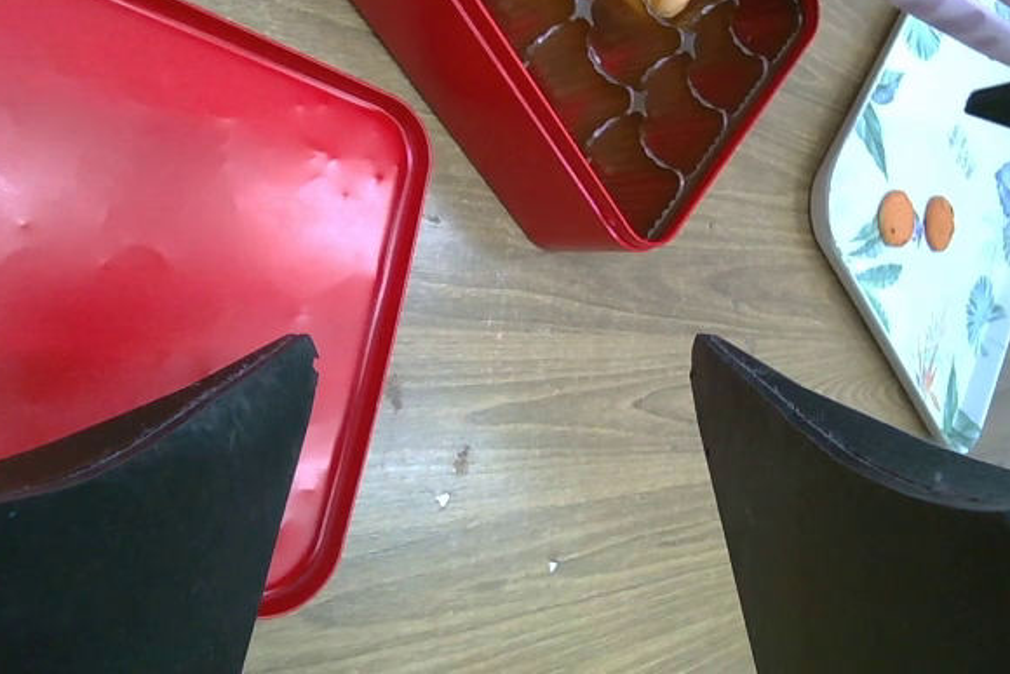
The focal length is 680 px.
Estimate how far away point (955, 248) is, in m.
0.56
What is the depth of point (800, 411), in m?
0.10
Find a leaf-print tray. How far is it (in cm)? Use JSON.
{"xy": [937, 309], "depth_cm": 54.1}
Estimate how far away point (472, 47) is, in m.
0.23
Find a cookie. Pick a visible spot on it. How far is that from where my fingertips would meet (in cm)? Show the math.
Where the fingertips would meet: pixel (497, 350), depth ≈ 14.9 cm
Cookie: pixel (895, 211), depth ≈ 48.9 cm
Forward = object depth − fingertip depth = 48.9 − 14.9 = 34.0 cm
Right of the fingertips ≈ 27.3 cm
Down from the fingertips ≈ -5.7 cm
Total distance = √(forward² + right² + down²) = √(34.0² + 27.3² + (-5.7)²) = 44.0 cm
